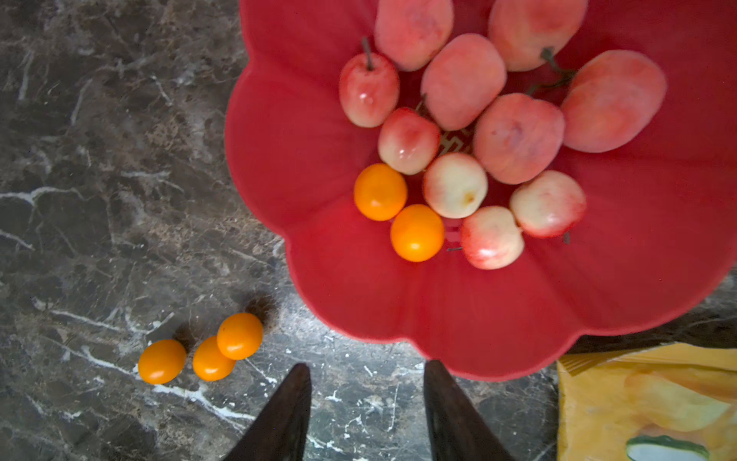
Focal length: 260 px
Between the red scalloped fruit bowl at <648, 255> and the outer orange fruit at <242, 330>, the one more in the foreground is the red scalloped fruit bowl.
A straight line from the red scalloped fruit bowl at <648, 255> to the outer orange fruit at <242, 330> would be 0.25 m long.
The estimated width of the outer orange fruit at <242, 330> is 0.03 m.
